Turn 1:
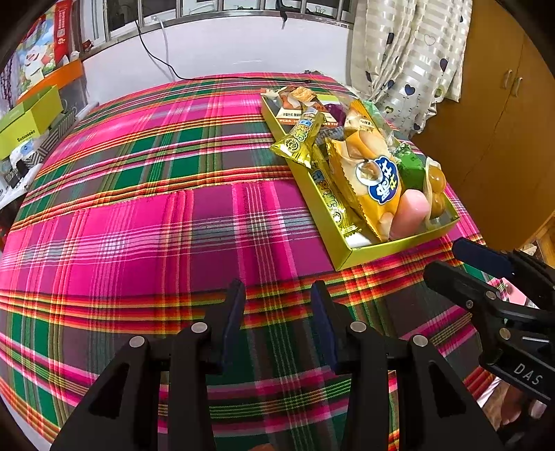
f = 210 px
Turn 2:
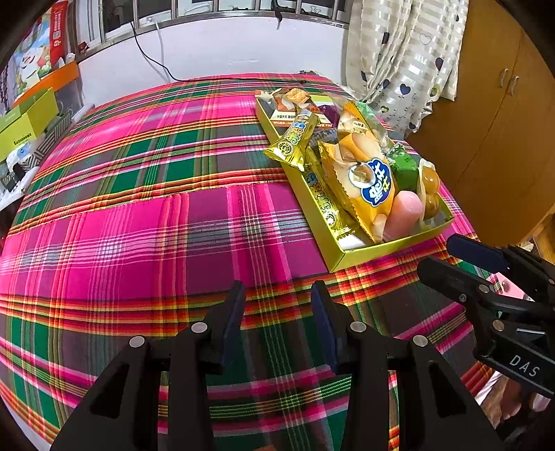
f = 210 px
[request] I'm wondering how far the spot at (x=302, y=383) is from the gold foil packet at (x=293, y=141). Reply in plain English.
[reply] About 18.3 centimeters, straight-line.
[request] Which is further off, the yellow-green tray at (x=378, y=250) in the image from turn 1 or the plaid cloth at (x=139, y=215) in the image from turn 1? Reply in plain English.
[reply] I think the plaid cloth.
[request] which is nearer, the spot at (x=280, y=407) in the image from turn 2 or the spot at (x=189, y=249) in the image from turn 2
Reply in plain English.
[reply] Should be the spot at (x=280, y=407) in the image from turn 2.
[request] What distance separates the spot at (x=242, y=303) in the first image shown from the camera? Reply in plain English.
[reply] 10.5 centimeters.
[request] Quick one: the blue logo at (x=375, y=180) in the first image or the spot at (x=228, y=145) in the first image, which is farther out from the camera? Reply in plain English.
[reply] Looks like the spot at (x=228, y=145) in the first image.
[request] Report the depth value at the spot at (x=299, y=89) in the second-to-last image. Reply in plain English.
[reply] I'd estimate 23.7 centimeters.
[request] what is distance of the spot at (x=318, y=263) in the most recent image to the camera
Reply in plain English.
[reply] I'd estimate 16.7 centimeters.
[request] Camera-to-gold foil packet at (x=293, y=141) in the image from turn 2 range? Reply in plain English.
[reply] 16.5 centimeters from the camera.
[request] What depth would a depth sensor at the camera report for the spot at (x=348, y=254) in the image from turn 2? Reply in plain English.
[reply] The depth is 13.8 centimeters.
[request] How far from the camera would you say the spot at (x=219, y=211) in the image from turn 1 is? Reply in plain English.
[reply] 18.5 centimeters.
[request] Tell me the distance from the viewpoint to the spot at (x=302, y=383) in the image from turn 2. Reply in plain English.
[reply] Estimated at 11.5 centimeters.
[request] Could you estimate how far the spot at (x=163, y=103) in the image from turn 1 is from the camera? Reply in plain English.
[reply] 34.0 centimeters or so.
